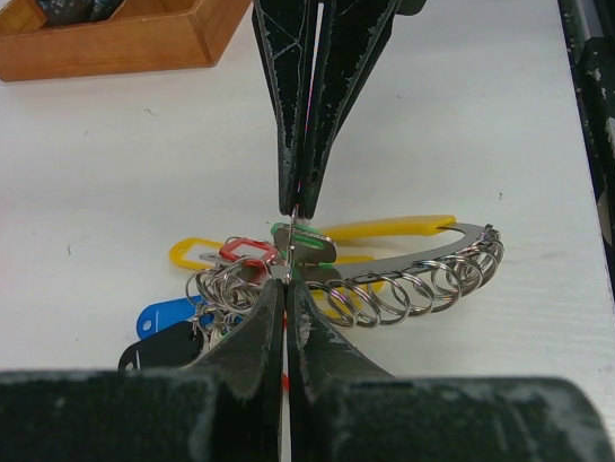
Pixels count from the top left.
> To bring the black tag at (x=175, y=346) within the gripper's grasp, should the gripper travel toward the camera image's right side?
no
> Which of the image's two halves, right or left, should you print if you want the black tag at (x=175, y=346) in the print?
left
